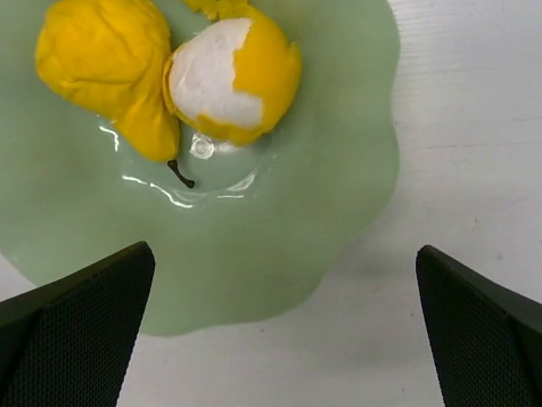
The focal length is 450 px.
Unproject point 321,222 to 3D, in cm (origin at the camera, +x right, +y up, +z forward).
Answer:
(2.6, -1.0, 22.6)

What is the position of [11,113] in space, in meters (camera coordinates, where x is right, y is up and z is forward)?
(-0.139, 0.049, 0.249)

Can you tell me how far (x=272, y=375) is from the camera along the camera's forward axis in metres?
0.300

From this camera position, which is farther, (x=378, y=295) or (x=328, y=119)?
(x=378, y=295)

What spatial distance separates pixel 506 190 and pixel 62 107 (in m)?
0.268

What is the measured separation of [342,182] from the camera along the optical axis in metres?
0.229

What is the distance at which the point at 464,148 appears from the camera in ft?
0.851

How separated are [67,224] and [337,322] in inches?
6.81

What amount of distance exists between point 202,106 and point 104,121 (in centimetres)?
8.8

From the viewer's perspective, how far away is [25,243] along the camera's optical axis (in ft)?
0.802

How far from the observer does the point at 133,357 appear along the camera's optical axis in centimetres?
31.1

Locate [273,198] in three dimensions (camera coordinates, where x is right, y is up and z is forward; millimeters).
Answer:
(2, 3, 263)

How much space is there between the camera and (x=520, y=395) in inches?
3.00

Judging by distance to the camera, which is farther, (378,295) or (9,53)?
(378,295)

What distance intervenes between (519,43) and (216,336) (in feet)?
0.854

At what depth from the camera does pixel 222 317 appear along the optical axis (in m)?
0.227

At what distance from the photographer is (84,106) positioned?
0.236 m

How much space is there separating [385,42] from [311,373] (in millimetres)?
212

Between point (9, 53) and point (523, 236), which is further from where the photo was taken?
point (523, 236)

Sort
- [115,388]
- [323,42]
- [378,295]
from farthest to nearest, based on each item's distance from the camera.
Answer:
[378,295]
[323,42]
[115,388]

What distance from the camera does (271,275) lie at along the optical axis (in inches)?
9.44

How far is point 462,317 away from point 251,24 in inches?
6.47

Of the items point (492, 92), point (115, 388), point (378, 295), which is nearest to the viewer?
point (115, 388)
